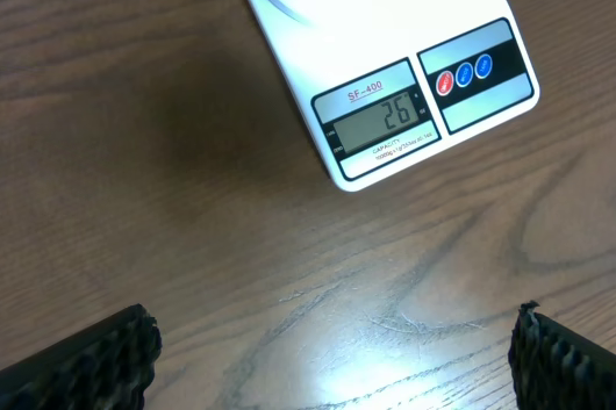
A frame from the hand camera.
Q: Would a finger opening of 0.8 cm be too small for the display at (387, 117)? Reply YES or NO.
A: YES.
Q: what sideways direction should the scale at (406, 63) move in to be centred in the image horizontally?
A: Left.
